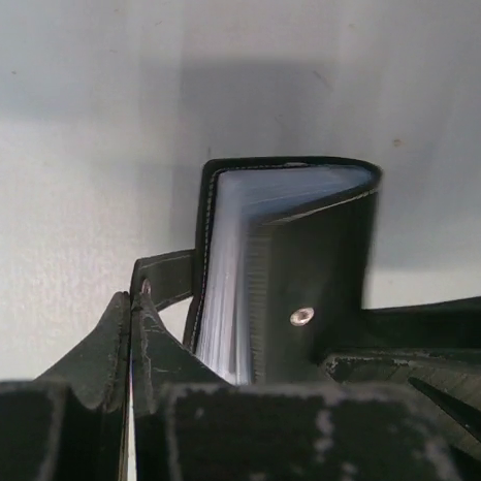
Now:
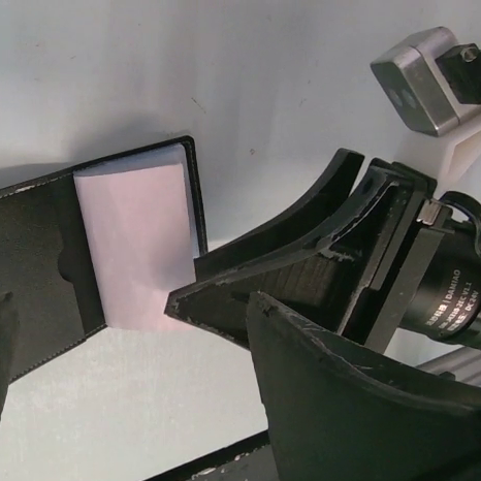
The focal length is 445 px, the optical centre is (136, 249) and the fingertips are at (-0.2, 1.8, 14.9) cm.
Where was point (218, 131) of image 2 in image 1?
[347, 115]
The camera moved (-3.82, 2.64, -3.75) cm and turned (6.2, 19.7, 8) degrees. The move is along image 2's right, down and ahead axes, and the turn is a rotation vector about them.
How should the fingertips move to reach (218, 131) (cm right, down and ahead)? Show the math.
Same point in image 1: (347, 115)
Lens distortion: small
Without the rotation = (347, 115) rotated by (-6.2, -19.7, -8) degrees = (163, 161)
Disparity in x = 163 - 218 = -55 px
Pixels from centre = 163 - 136 = 27 px
Depth = (focal length * move right - pixels from centre * move ahead) / disparity = (445 * (-3.82) - 27 * (-3.75)) / (-55) = (-1699.9 - (-101.25)) / (-55) = -1598.65 / (-55) = 29.1 cm
Right of the camera = (x - centre x) * depth / focal length = (218 - 136) * 29.1 / 445 = 5.4 cm
Down from the camera = (y - centre y) * depth / focal length = (131 - 249) * 29.1 / 445 = -7.7 cm
From the fingertips = (right, down, depth) - fingertips = (5.4, -7.7, 29.1) - (-0.2, 1.8, 14.9) = (5.6, -9.5, 14.2) cm
Would closing now pinch that exact spot? no
